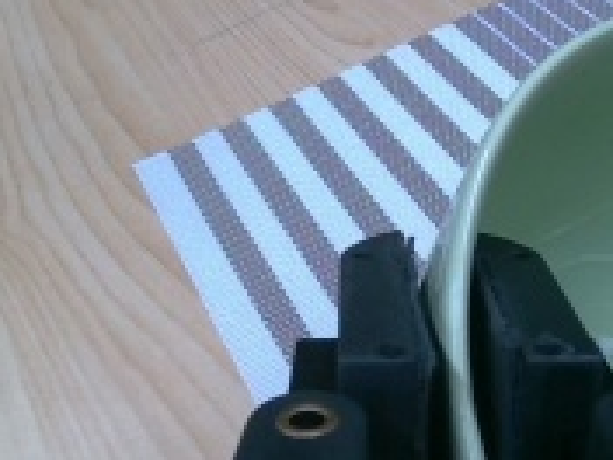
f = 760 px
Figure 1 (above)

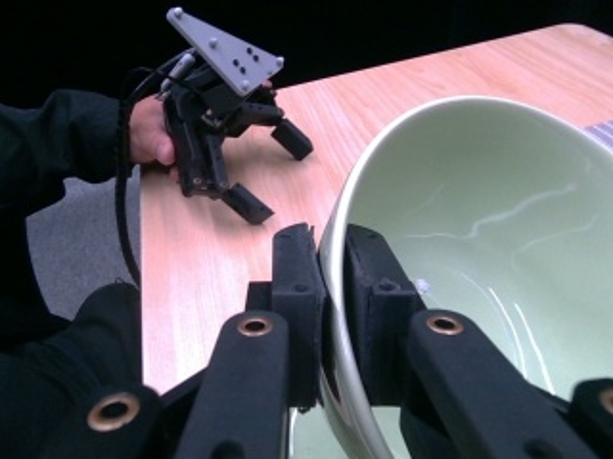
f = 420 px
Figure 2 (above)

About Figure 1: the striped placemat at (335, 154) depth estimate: 29.6 cm
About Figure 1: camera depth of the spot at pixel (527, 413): 6.9 cm
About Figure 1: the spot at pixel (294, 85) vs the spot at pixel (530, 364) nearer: the spot at pixel (530, 364)
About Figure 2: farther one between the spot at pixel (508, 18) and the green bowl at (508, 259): the spot at pixel (508, 18)
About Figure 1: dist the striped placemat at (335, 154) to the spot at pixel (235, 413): 11.1 cm
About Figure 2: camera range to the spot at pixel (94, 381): 31.8 cm
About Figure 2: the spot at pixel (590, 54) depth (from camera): 51.6 cm
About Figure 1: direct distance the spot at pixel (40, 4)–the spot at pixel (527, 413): 39.4 cm
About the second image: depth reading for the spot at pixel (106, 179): 41.1 cm
